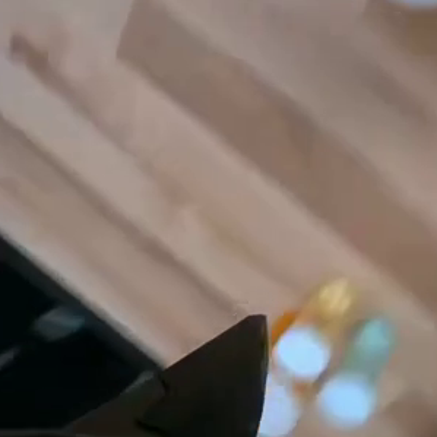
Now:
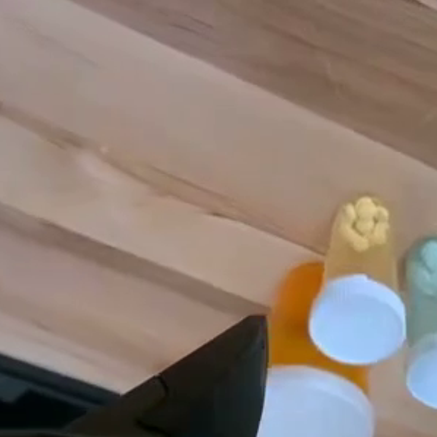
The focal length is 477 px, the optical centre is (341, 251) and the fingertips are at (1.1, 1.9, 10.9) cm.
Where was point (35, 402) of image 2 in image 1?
[83, 339]
